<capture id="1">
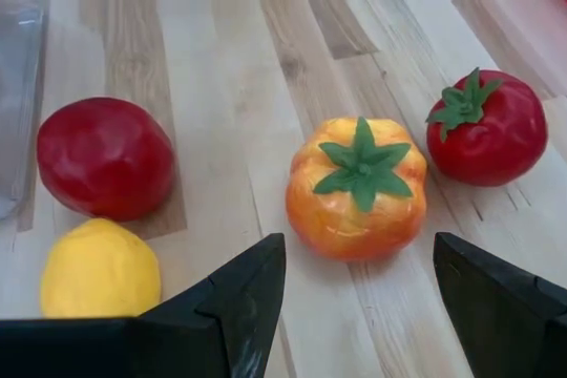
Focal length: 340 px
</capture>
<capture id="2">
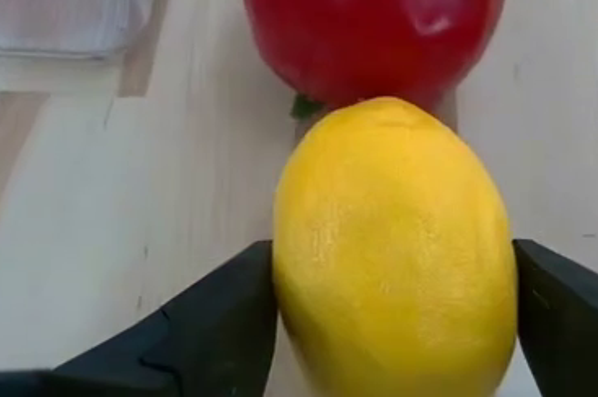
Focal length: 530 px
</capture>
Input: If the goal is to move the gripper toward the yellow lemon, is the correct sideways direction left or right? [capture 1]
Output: Left
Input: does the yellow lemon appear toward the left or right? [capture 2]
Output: Right
